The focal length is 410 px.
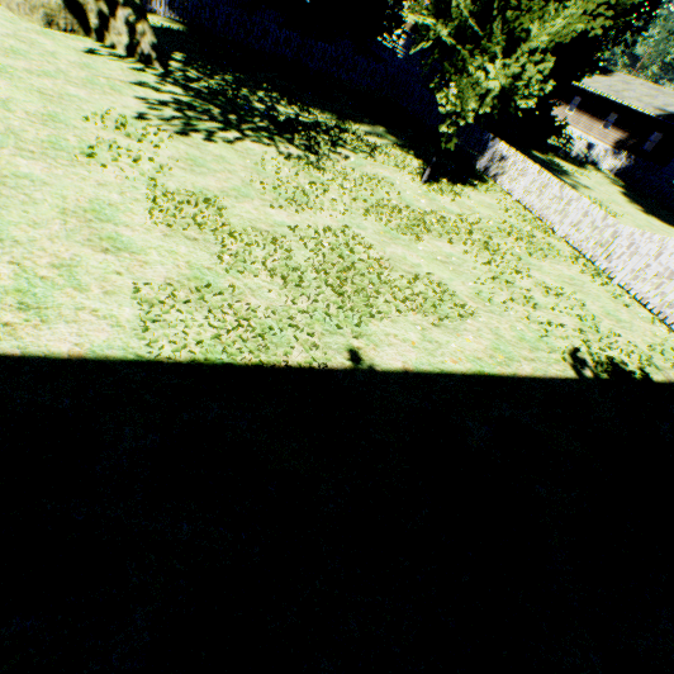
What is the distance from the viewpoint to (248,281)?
5831 millimetres

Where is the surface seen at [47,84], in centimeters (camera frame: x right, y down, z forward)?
(-628, -549, 828)

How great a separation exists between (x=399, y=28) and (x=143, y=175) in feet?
76.8

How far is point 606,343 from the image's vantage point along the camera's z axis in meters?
8.49

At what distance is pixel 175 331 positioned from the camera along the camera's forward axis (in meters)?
4.65

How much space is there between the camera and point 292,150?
11.1m

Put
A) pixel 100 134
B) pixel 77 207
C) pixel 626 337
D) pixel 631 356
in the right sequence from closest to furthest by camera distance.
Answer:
pixel 77 207
pixel 100 134
pixel 631 356
pixel 626 337

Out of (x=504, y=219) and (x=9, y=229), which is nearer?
(x=9, y=229)

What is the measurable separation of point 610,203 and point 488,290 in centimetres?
1818

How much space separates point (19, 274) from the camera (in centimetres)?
439

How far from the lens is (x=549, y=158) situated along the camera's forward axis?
87.1 ft

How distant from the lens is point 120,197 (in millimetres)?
6214

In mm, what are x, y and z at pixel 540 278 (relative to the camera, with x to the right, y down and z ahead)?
(4941, -1463, 10091)

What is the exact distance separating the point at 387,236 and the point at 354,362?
14.0 ft

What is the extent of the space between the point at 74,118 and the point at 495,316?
906cm

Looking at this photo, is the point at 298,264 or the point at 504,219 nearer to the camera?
the point at 298,264

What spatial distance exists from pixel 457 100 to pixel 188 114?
6.94 metres

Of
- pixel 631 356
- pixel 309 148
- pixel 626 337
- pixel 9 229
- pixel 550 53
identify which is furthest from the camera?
pixel 550 53

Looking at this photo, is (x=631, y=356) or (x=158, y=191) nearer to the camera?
(x=158, y=191)

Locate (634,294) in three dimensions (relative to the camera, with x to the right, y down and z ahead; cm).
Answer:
(806, -119, 1140)

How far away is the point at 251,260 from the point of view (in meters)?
6.25

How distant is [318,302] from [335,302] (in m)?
0.28

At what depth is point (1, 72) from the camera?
791 centimetres
